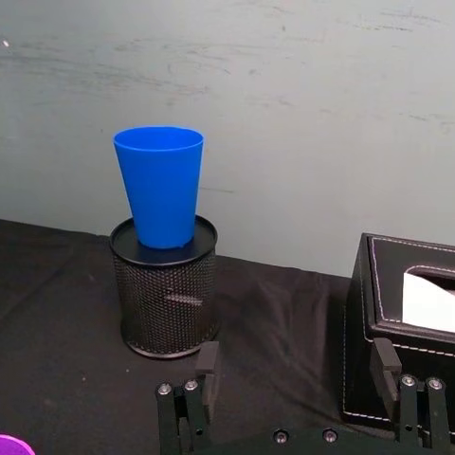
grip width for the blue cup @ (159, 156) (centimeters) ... 5.0
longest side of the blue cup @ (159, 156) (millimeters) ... 96
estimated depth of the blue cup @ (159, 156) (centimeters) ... 24.2
